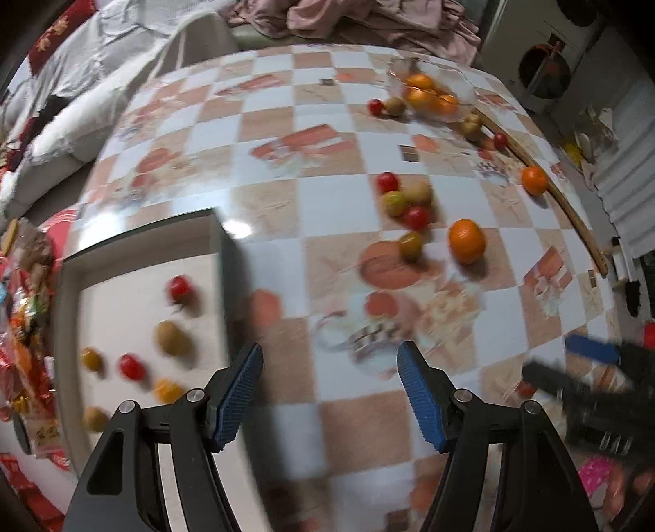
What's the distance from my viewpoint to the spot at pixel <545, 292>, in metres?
0.197 m

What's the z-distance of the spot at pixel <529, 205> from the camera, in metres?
0.232 m

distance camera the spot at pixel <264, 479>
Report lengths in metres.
0.143 m

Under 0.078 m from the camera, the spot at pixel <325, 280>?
no

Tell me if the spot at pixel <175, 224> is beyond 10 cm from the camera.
yes

